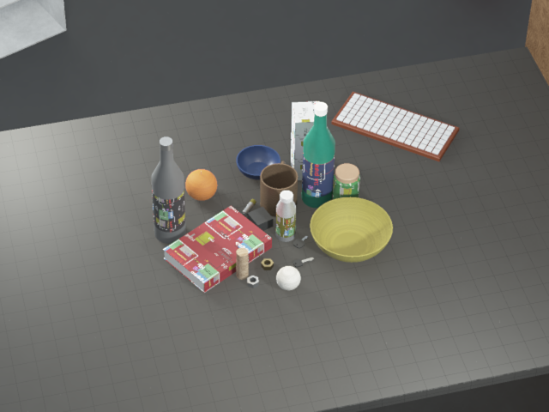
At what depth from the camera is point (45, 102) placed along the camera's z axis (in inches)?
218.29

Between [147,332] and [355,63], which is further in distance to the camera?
[355,63]

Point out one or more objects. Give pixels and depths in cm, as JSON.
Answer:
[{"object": "bottle", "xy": [318, 160], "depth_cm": 402.4}, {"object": "keyboard", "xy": [395, 126], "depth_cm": 432.4}]

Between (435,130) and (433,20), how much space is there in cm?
162.4

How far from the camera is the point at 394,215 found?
4126mm

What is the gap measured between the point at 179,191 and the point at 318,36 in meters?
1.970

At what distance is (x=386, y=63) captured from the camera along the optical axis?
5704 millimetres

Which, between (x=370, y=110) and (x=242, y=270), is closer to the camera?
(x=242, y=270)

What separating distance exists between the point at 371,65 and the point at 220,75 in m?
0.507

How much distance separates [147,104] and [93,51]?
0.329 meters

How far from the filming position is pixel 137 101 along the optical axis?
5.553m

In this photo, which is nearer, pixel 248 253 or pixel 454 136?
pixel 248 253

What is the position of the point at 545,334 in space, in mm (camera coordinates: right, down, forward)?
(619, 293, 3865)

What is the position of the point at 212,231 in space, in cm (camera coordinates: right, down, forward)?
(-14.8, 6.0, 403.5)

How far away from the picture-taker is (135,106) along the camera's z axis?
18.170ft

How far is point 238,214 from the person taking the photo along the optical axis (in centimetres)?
407.6

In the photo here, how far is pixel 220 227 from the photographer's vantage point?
13.265ft

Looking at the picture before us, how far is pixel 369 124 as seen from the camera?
4.329 metres
